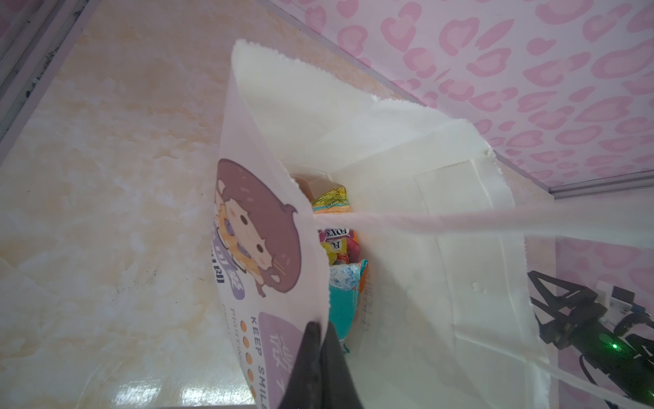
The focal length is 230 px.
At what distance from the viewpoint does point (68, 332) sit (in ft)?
0.796

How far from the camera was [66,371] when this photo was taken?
239 mm

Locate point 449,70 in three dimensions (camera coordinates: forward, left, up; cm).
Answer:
(45.5, -26.1, 25.0)

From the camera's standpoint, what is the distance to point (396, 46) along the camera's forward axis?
1.431 ft

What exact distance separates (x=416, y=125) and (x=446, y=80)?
0.436 meters

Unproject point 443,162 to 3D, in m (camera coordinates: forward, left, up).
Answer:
(0.157, -0.086, 0.027)

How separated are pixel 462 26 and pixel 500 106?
21.7 cm

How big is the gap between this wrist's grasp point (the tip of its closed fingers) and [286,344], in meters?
0.018

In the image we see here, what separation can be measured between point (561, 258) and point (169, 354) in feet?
3.291

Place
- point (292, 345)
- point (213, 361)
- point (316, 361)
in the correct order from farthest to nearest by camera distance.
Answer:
point (213, 361), point (292, 345), point (316, 361)

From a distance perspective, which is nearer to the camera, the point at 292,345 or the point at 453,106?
the point at 292,345

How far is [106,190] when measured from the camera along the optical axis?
27.2cm

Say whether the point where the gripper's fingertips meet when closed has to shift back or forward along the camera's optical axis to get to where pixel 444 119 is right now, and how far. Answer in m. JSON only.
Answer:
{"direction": "forward", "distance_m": 0.044}

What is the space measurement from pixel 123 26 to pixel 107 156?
0.169 metres

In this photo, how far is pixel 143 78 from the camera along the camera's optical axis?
30.4cm

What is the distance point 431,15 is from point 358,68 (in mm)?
139

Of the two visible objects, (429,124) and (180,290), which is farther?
(180,290)

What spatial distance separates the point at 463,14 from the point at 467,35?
0.038 m

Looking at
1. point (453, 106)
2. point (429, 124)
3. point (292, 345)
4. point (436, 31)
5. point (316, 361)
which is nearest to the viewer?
point (316, 361)

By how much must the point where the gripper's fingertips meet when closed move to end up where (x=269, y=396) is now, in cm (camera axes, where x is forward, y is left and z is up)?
(2.7, 2.5, -4.4)

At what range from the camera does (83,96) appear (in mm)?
276

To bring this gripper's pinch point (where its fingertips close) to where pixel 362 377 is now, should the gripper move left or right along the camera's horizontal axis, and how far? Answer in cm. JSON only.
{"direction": "right", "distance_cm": 4.5}

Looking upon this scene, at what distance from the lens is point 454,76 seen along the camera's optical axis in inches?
18.22

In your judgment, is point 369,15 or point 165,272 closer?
point 165,272

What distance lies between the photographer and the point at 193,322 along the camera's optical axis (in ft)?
0.948

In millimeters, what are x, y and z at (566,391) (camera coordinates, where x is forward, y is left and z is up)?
(609, -662, -467)

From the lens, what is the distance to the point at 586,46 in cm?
36.6
